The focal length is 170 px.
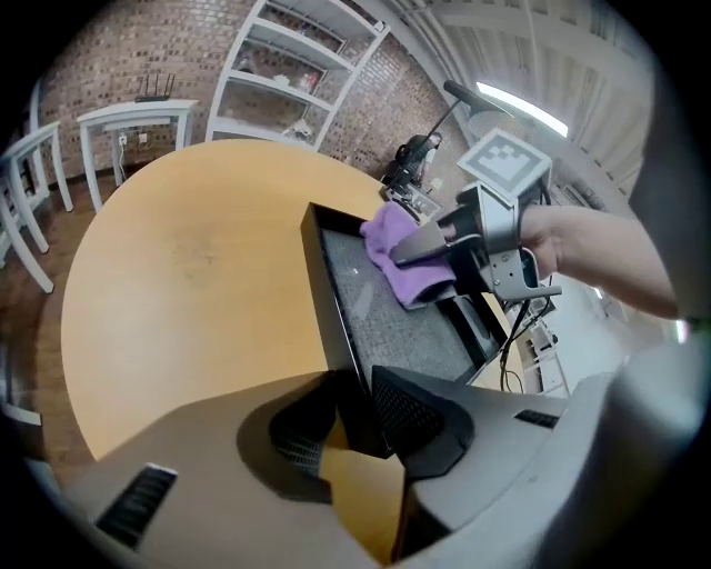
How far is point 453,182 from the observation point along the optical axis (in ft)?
12.565

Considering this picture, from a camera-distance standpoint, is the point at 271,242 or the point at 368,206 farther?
the point at 368,206

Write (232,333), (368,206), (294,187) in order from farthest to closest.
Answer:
1. (368,206)
2. (294,187)
3. (232,333)

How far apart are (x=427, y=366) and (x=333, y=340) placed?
91mm

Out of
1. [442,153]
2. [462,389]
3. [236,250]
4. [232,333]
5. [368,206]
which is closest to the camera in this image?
[462,389]

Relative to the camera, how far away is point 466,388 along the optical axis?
2.45 inches

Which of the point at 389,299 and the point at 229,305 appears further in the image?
the point at 389,299

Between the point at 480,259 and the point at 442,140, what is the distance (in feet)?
13.103

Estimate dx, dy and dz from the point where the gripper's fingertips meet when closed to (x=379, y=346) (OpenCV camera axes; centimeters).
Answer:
(1.2, 0.0, 2.3)

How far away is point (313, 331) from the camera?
4.94 inches

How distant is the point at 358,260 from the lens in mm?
192

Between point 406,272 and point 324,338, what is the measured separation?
12.5 centimetres

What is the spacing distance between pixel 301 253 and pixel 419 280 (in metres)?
0.133

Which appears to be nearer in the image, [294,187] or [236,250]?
[236,250]

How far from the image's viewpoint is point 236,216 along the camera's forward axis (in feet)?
0.512

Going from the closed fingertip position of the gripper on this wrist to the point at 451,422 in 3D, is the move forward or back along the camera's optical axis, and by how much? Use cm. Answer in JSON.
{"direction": "back", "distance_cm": 6.7}

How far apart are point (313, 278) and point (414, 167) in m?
2.641

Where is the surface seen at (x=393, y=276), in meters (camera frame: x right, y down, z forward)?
(0.048, -0.007, 0.204)

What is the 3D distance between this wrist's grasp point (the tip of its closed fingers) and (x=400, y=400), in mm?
41

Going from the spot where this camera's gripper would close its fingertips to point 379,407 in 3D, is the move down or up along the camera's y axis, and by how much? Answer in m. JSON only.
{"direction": "down", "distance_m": 0.025}

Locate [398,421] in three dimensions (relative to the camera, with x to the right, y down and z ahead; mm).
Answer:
(23, 73, 71)

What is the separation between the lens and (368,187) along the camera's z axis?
0.522 m

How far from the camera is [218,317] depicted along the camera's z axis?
95mm

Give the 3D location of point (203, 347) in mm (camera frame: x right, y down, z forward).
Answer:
(-93, 40, 79)

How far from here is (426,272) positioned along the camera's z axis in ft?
0.601

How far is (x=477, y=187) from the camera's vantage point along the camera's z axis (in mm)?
120
